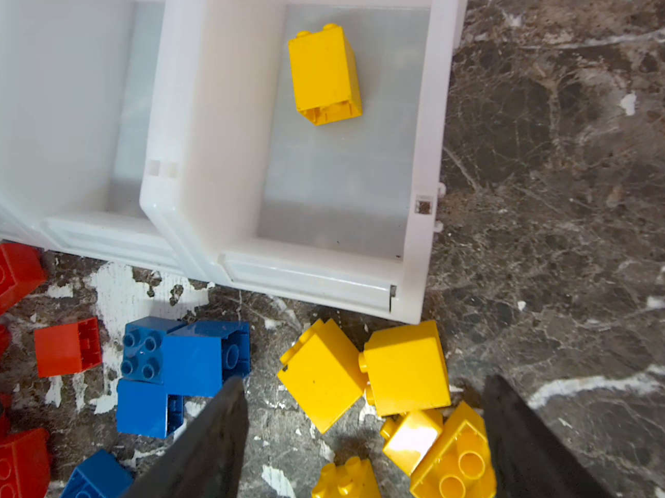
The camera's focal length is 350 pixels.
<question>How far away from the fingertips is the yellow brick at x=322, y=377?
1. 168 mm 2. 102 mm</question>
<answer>2</answer>
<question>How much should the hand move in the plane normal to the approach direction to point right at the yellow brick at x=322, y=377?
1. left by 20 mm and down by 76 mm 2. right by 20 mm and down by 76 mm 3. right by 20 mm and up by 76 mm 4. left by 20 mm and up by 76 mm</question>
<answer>1</answer>
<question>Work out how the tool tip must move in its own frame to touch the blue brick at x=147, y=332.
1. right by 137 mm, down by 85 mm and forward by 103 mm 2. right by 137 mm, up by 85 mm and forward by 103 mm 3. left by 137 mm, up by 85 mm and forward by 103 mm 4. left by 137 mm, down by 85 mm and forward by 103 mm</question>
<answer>4</answer>
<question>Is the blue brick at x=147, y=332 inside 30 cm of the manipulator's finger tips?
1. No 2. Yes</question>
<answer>2</answer>
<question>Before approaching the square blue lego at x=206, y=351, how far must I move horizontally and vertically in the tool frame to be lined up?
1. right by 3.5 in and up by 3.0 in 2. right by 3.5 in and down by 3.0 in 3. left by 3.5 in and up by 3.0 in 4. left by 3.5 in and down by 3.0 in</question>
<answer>4</answer>
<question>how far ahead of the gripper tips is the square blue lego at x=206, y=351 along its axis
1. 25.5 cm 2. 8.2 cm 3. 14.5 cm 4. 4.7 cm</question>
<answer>2</answer>
